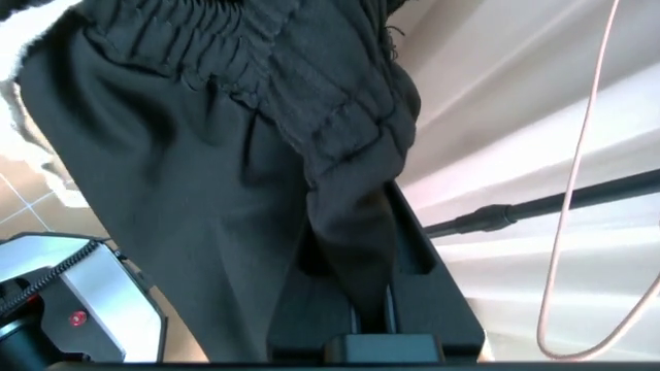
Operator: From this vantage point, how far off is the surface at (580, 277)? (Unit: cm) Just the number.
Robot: 69
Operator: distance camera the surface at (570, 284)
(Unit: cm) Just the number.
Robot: 72
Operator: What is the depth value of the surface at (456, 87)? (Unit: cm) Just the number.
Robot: 70
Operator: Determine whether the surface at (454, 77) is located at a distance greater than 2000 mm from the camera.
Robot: Nope
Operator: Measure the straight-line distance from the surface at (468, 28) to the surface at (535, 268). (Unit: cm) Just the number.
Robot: 57
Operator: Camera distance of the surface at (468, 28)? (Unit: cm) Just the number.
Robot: 55
